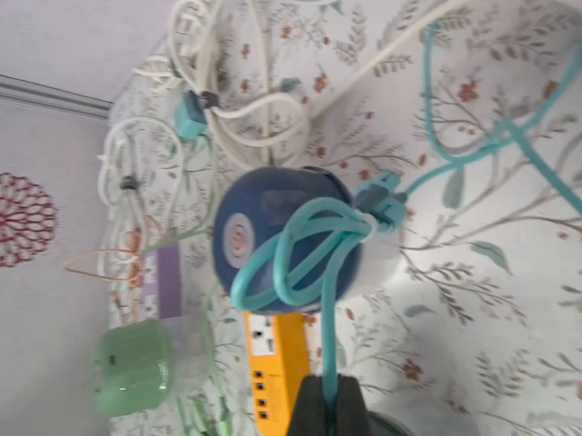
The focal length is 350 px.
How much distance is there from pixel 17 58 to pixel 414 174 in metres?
0.77

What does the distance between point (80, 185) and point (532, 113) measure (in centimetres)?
86.5

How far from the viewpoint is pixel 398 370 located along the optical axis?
25.5 centimetres

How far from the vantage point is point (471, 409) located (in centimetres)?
21.5

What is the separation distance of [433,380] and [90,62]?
2.560ft

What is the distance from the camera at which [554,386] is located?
0.18 meters

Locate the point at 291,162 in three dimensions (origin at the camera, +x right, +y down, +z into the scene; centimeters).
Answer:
(0.2, -5.1, 33.7)

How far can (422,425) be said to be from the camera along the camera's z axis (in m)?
0.24

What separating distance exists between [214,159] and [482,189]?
1.105 feet

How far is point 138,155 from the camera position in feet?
2.19

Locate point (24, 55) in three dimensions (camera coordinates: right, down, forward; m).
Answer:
(-0.476, -0.277, 0.682)

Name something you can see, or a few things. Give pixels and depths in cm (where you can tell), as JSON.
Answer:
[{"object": "teal charging cable", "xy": [324, 327]}, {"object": "mint green grinder", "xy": [132, 373], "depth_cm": 38.4}]

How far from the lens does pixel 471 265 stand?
0.708 feet

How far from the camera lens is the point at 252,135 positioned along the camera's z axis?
0.40 m

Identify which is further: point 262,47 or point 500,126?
point 262,47

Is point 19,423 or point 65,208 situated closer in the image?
point 19,423

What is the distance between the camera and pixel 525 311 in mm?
192

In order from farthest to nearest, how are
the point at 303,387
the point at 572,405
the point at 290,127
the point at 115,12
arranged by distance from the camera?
the point at 115,12 → the point at 290,127 → the point at 572,405 → the point at 303,387
